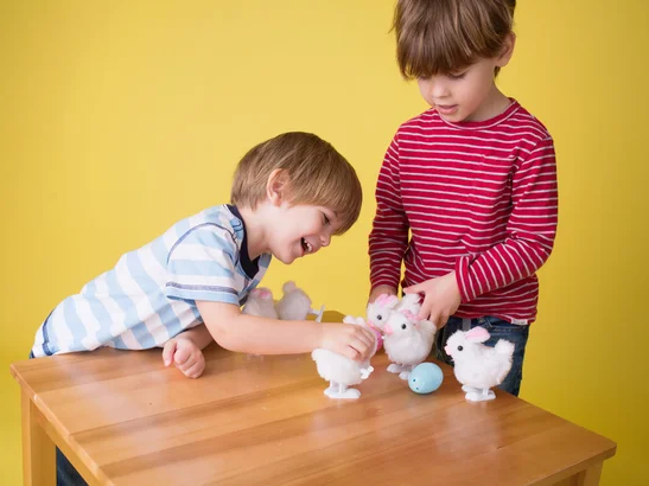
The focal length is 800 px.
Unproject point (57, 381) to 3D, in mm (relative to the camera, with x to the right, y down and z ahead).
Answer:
(-337, 175, 1015)

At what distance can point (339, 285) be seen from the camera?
8.13 ft

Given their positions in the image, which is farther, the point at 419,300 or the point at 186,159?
the point at 186,159

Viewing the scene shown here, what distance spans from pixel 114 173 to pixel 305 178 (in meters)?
1.48

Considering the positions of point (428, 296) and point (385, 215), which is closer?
point (428, 296)

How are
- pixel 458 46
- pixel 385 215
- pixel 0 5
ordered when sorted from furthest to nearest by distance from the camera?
pixel 0 5 → pixel 385 215 → pixel 458 46

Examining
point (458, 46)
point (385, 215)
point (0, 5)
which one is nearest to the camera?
point (458, 46)

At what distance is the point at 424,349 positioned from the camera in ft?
3.63

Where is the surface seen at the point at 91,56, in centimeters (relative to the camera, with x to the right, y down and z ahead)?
(-70, -56, 243)

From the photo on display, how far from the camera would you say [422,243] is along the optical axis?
138cm

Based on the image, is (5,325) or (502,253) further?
(5,325)

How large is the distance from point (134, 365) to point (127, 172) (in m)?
1.52

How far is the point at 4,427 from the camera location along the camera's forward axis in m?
2.02

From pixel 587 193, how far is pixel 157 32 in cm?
134

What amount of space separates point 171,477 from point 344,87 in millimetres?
1713

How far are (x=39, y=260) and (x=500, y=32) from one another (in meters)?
1.81

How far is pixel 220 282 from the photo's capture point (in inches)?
42.1

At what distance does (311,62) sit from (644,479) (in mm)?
1431

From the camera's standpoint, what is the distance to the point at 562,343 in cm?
215

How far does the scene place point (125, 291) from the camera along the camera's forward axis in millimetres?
1189

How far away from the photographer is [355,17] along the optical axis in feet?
7.54

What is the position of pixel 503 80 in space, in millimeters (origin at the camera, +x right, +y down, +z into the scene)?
(467, -425, 2099)

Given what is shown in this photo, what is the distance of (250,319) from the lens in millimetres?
1079
